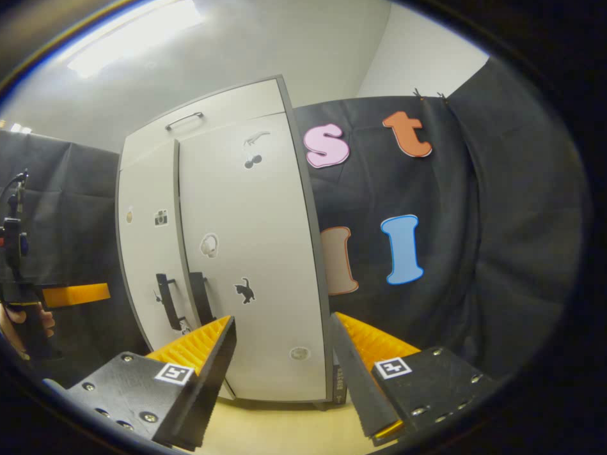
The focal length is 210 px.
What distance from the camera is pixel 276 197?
1.285ft

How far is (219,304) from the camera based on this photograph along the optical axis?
0.398m

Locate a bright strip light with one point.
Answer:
(136, 36)

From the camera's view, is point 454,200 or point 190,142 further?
point 454,200

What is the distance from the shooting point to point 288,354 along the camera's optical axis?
0.376 metres

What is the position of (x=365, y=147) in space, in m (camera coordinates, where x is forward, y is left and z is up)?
(0.822, -0.280, 0.396)

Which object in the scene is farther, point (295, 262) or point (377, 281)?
point (377, 281)

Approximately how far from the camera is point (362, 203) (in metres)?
0.805

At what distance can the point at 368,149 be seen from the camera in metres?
0.817

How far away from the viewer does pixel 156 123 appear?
430 millimetres

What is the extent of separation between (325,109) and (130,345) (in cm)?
166.8

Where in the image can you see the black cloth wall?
(494, 254)

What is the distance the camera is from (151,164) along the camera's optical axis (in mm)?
415

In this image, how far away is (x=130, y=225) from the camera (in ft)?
1.359

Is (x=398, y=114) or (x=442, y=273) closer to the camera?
(x=442, y=273)

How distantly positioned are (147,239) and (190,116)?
38.9cm

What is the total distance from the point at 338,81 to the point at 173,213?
7.945 feet

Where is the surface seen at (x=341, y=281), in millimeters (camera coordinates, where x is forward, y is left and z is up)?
(805, -159, -246)

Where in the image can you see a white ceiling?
[251, 55]

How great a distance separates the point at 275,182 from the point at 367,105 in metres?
0.839
